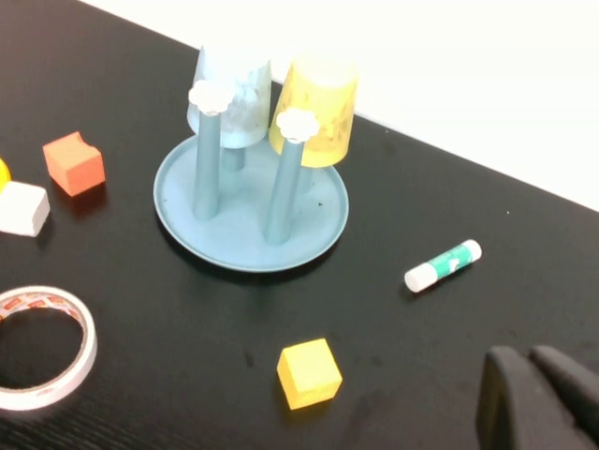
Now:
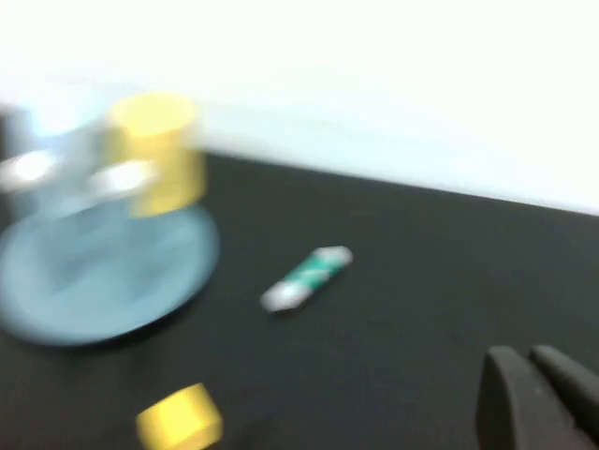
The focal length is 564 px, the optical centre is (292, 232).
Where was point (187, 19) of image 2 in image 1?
out of view
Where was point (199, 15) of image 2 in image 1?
out of view
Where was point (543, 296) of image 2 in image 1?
out of view
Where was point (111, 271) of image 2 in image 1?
[257, 209]
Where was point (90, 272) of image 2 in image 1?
[237, 205]
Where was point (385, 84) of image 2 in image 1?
[575, 87]
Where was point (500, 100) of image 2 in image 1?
out of view
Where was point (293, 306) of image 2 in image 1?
[422, 289]
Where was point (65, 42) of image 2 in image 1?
out of view
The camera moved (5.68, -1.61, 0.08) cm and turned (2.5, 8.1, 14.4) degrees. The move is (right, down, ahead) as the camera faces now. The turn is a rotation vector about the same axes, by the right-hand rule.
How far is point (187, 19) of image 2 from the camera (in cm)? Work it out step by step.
In image 1: out of view, so can't triangulate
Depth by eye ≈ 56.0 cm
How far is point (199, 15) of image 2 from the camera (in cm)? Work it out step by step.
In image 1: out of view, so can't triangulate
Depth by eye ≈ 55.5 cm
